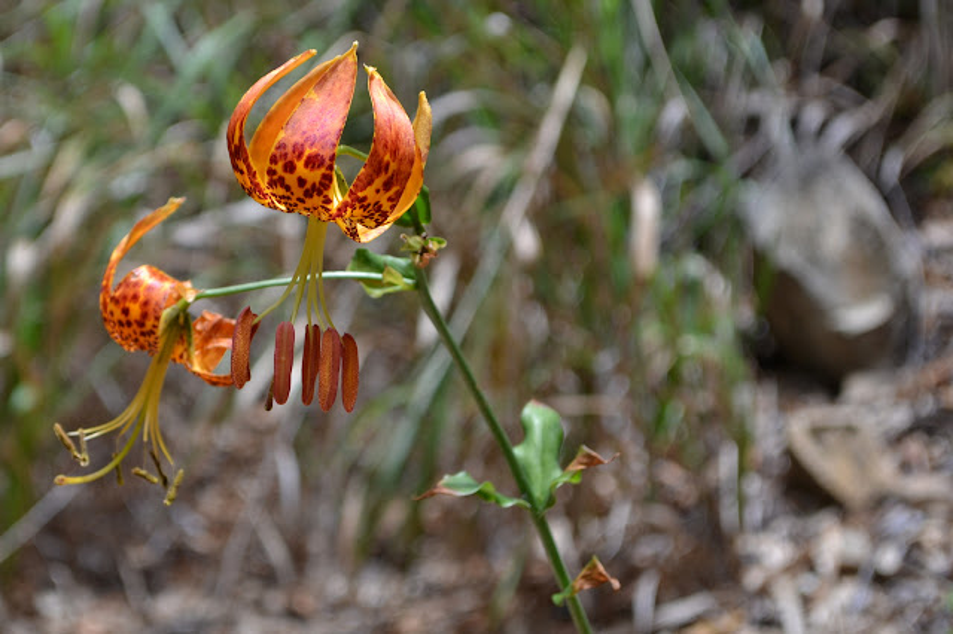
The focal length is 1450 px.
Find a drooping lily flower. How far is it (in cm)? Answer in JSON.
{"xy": [325, 195], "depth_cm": 39.9}
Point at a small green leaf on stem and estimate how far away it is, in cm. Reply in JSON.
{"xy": [472, 488], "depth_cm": 42.8}
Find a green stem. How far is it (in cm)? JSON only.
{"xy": [288, 282], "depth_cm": 40.4}
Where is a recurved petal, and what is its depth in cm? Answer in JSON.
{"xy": [380, 164], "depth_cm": 38.2}
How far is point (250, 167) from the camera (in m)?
0.402
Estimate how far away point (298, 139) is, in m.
0.389
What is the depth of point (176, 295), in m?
0.442
